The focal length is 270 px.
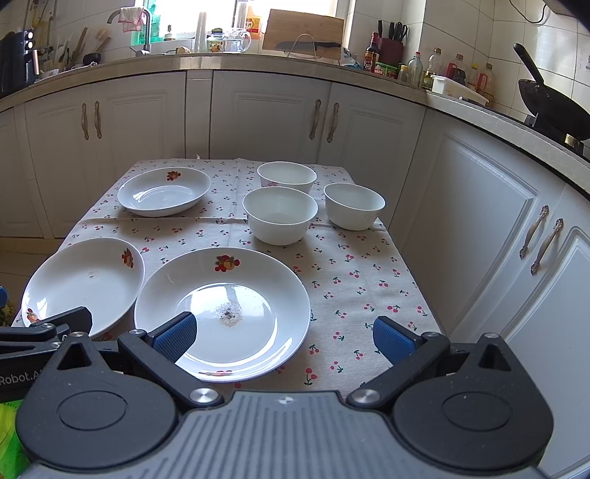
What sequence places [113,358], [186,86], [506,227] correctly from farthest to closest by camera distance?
[186,86], [506,227], [113,358]

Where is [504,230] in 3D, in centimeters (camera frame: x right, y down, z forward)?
(55.0, -5.6, 52.6)

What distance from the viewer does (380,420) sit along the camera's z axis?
0.154 ft

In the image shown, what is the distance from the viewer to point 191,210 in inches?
18.06

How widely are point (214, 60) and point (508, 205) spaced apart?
0.896 metres

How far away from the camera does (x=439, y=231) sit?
806 millimetres

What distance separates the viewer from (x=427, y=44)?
2.692 feet

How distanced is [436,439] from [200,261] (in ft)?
1.041

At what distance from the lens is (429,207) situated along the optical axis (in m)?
0.861

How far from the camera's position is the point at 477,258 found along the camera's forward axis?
2.066 feet

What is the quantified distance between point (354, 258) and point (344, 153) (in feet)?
2.109

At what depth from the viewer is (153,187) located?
504mm

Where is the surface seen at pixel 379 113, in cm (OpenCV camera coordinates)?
(32.4, -48.1, 82.4)

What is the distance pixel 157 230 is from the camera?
0.404 meters

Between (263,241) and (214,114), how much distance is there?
61.9 centimetres

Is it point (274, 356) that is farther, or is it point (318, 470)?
point (274, 356)

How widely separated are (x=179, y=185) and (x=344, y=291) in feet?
1.274

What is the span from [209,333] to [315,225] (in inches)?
10.42

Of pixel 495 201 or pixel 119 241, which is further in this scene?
pixel 495 201

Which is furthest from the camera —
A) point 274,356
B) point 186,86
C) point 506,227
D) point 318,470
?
point 186,86

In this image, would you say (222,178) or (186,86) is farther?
(186,86)

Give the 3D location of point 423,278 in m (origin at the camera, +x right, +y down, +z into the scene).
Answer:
(0.493, 0.092, 0.890)

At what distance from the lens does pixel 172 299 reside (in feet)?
0.944
